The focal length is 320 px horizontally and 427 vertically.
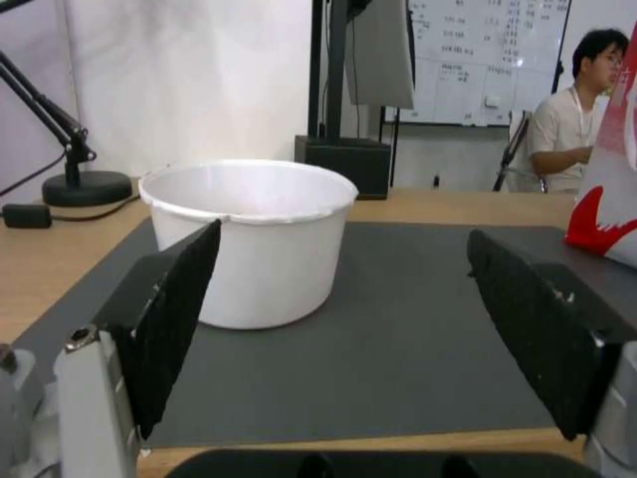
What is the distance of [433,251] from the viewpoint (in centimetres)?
49.1

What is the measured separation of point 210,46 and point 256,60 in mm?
105

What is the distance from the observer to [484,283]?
0.114m

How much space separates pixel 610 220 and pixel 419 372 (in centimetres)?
44.8

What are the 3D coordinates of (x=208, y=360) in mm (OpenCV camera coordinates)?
(-91, 76, 267)

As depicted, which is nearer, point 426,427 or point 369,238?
point 426,427

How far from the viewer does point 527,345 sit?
3.64 inches

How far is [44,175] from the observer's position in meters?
0.727

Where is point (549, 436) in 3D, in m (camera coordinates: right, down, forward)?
(0.160, 0.104, 0.222)

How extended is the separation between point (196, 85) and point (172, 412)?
0.667 m

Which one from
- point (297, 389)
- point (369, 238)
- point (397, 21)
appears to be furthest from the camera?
point (397, 21)

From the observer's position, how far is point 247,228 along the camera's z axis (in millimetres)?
260

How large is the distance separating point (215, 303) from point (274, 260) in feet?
0.206

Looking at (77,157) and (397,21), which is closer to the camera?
(77,157)

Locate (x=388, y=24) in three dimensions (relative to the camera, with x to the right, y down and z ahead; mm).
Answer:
(362, -833, 1680)

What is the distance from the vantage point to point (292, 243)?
280 millimetres

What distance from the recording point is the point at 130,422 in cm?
7.7

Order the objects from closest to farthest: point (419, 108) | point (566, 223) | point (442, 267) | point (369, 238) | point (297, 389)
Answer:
1. point (297, 389)
2. point (442, 267)
3. point (369, 238)
4. point (566, 223)
5. point (419, 108)

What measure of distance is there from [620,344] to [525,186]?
2281mm

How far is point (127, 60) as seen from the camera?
2.396ft

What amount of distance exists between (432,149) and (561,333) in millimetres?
3222

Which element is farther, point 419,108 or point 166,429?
point 419,108

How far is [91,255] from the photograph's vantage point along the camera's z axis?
1.375 feet
